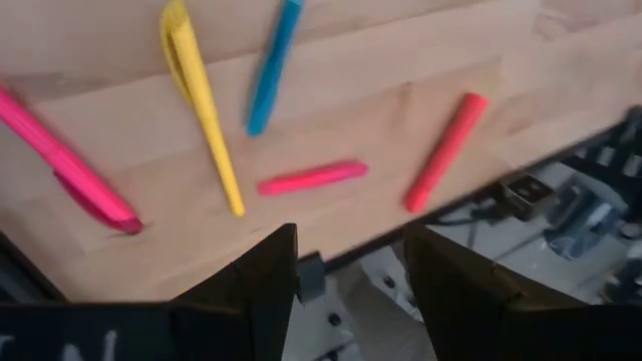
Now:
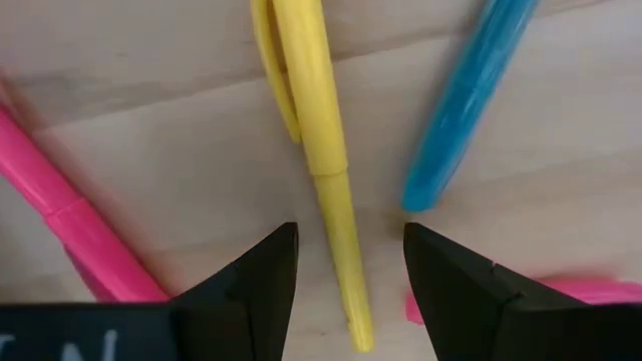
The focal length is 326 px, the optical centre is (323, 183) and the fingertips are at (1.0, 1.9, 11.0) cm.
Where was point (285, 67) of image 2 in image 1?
[180, 68]
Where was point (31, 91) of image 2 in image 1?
[23, 83]
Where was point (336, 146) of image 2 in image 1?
[210, 107]
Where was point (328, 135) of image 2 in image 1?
[206, 102]
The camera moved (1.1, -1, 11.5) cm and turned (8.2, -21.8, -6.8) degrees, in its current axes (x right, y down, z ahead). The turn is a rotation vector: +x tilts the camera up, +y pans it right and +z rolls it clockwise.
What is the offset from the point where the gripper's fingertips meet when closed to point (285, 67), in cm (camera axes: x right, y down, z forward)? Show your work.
In image 1: (180, 68)
Lens distortion: small
With the camera's turn undone = (180, 68) rotated by (-8.2, 21.8, 6.8) degrees = (325, 118)
Parallax in y = 118 - 67 = 51 px
Pixels from centre = 118 - 183 = -65 px
Depth = (focal length * move down - pixels from centre * move ahead) / parallax = (326 * (-1) - (-65) * 11.5) / 51 = (-326 - (-747.5)) / 51 = 421.5 / 51 = 8.3 cm
Right of the camera = (x - centre x) * depth / focal length = (285 - 323) * 8.3 / 326 = -1.0 cm
Down from the camera = (y - centre y) * depth / focal length = (67 - 183) * 8.3 / 326 = -3.0 cm
From the fingertips = (right, down, depth) - fingertips = (-1.0, -3.0, 8.3) - (1.0, 1.9, 11.0) = (-2.0, -4.9, -2.7) cm
Would closing now pinch that exact spot? no
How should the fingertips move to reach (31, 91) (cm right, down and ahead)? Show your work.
In image 1: (23, 83)
Lens distortion: small
With the camera's turn undone = (23, 83) rotated by (-8.2, 21.8, 6.8) degrees = (212, 127)
Parallax in x = 212 - 31 = 181 px
Pixels from centre = 212 - 323 = -111 px
Depth = (focal length * move right - pixels from centre * move ahead) / parallax = (326 * 1.1 - (-111) * 11.5) / 181 = (358.6 - (-1276.5)) / 181 = 1635.1 / 181 = 9.0 cm
Right of the camera = (x - centre x) * depth / focal length = (31 - 323) * 9.0 / 326 = -8.1 cm
Down from the camera = (y - centre y) * depth / focal length = (91 - 183) * 9.0 / 326 = -2.5 cm
From the fingertips = (right, down, depth) - fingertips = (-8.1, -2.5, 9.0) - (1.0, 1.9, 11.0) = (-9.1, -4.4, -2.0) cm
Would closing now pinch that exact spot? no
